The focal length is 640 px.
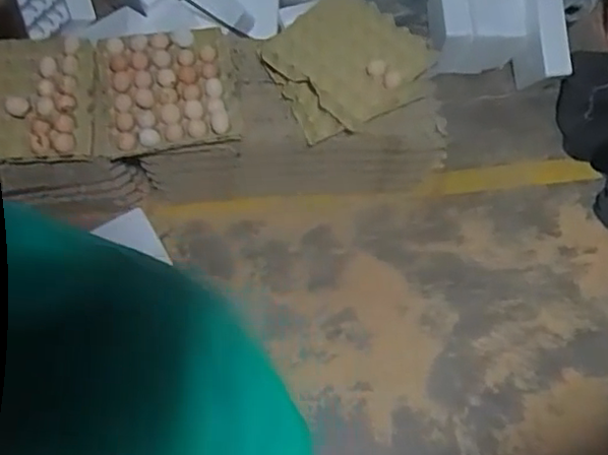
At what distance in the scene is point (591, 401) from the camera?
5.034ft

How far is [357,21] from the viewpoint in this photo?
1.450m

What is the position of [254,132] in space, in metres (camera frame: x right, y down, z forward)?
(-0.120, -0.231, 1.549)

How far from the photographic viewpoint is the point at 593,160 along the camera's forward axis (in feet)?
5.795

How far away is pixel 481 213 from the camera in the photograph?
5.688ft

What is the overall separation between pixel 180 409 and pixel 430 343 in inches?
55.48

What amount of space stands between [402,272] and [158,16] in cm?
101.5

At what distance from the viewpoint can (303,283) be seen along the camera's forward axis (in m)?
1.644

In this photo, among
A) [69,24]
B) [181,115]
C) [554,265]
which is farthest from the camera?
[69,24]

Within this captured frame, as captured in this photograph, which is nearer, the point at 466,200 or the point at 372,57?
the point at 372,57

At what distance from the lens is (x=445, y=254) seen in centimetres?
168.7

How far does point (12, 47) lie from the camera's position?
4.916ft

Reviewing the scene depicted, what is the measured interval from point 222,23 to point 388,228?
743 mm

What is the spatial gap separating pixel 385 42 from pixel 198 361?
1.315m

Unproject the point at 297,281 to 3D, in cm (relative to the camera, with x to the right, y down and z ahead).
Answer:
(-1.7, 14.0, 164.6)

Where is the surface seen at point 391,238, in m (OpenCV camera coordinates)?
(0.235, 0.029, 1.703)

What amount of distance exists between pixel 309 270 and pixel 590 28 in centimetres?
113.7

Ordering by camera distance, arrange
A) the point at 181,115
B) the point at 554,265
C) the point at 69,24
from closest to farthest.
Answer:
the point at 181,115
the point at 554,265
the point at 69,24

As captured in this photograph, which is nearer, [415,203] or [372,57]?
[372,57]

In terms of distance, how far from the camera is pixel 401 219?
172.3 cm

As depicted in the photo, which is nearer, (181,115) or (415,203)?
(181,115)

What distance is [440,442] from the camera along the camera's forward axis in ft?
4.990

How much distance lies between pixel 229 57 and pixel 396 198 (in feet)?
1.901
